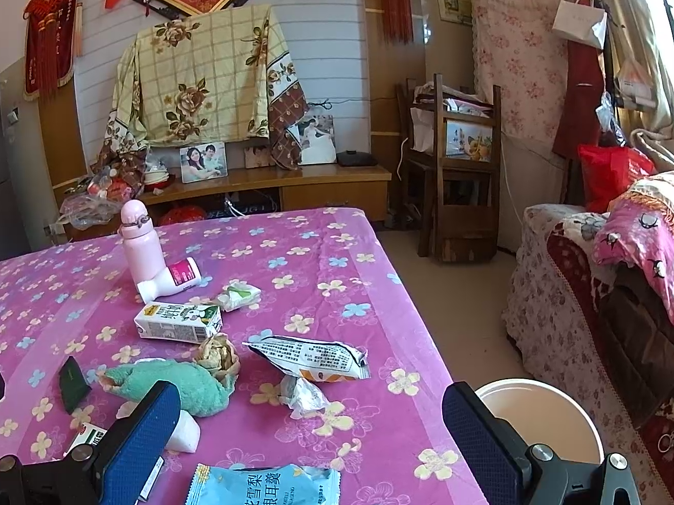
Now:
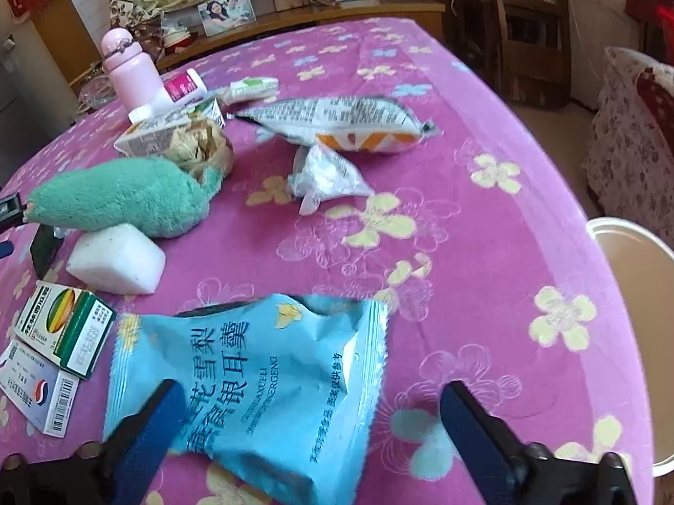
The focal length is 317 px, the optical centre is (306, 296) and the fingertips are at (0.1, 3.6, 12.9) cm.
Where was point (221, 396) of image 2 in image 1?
[263, 504]
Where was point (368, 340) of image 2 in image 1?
[332, 484]
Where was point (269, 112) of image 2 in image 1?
[272, 349]
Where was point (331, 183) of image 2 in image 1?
[310, 404]
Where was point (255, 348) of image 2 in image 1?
[283, 484]
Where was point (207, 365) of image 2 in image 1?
[255, 491]
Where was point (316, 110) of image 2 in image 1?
[300, 353]
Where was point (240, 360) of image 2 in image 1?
[275, 489]
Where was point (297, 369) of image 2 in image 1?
[303, 491]
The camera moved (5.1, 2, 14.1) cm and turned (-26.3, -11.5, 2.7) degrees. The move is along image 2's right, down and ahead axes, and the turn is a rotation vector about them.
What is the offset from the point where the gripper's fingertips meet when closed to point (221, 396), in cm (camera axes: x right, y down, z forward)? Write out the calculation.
Same point in image 1: (263, 504)
Lens distortion: noticeable, but triangulation still works here
Without the rotation = (263, 504) rotated by (26.3, 11.5, -2.7) degrees = (335, 334)
Disparity in x = 335 - 221 = 114 px
Pixels from centre = 335 - 306 = 29 px
Depth = (focal length * move right - pixels from centre * move ahead) / disparity = (317 * 5.1 - 29 * 14.1) / 114 = (1616.7 - 408.9) / 114 = 1207.8 / 114 = 10.6 cm
Right of the camera: about -3.1 cm
Down from the camera: about 3.6 cm
From the fingertips = (right, down, depth) - fingertips = (-3.1, 3.6, 10.6) - (0.1, 3.6, 12.9) = (-3.2, 0.0, -2.3) cm
Between the fingers? maybe
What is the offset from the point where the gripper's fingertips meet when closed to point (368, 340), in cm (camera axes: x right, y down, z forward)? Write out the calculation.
Same point in image 1: (332, 484)
Lens distortion: too large to triangulate
Estimated depth: about 11.3 cm
Right of the camera = (x - centre x) * depth / focal length = (368 - 306) * 11.3 / 317 = 2.2 cm
Down from the camera = (y - centre y) * depth / focal length = (340 - 296) * 11.3 / 317 = 1.6 cm
From the fingertips = (right, down, depth) - fingertips = (2.2, 1.6, 11.3) - (0.1, 3.6, 12.9) = (2.1, -2.0, -1.6) cm
Between the fingers? no
